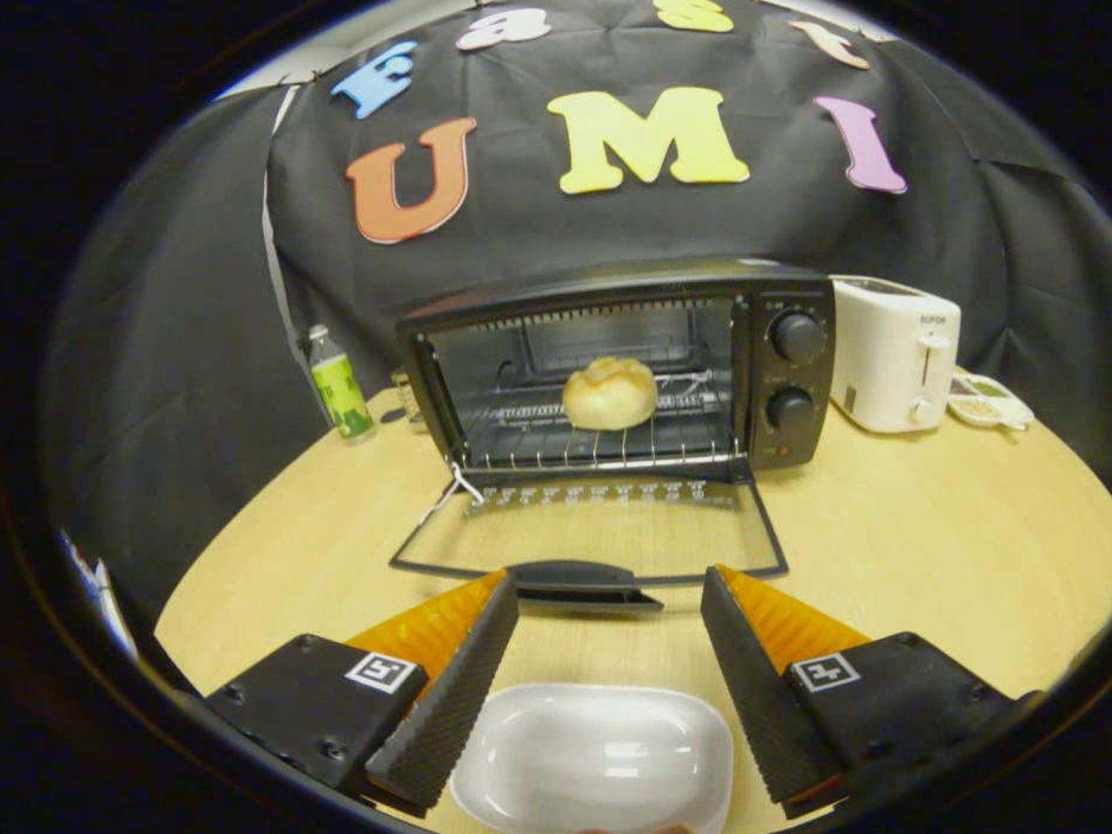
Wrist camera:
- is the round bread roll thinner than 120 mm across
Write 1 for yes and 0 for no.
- 1
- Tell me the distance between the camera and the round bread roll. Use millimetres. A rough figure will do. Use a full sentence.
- Looking through the camera, the round bread roll is about 295 mm away.
